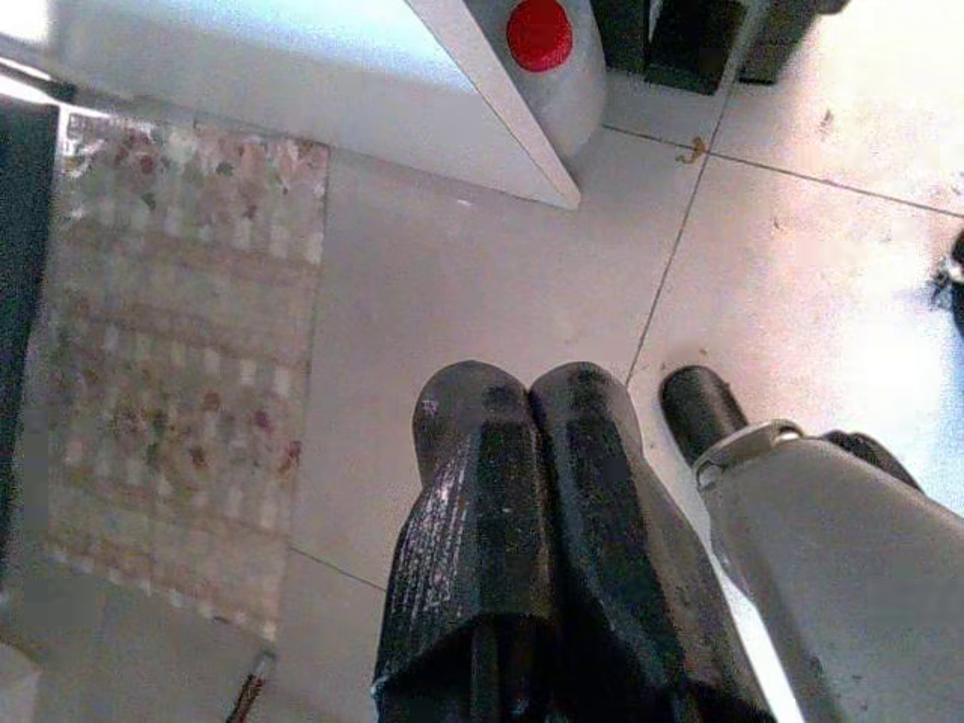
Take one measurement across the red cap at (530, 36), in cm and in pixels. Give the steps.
True size ≈ 4.0 cm
Edges: (506, 36), (571, 36)
Size in pixels = 571 - 506 = 65 px
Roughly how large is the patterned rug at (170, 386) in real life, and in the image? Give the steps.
True size ≈ 61.3 cm
Edges: (149, 593), (198, 129)
Size in pixels = sqrt((198 - 149)^2 + (593 - 129)^2) = 467 px
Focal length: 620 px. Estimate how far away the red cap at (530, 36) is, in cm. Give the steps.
Distance = focal length * true size / size in pixels = 620 * 4.0 / 65 = 38.2 cm
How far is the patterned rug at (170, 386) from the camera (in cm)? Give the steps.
Distance = focal length * true size / size in pixels = 620 * 61.3 / 467 = 81.4 cm
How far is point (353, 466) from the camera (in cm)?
72.9
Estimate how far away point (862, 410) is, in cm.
57.7
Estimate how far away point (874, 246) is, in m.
0.561
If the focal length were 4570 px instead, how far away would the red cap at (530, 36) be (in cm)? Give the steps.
Distance = focal length * true size / size in pixels = 4570 * 4.0 / 65 = 281.2 cm
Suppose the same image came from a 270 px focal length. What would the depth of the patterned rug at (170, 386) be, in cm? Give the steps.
Distance = focal length * true size / size in pixels = 270 * 61.3 / 467 = 35.4 cm
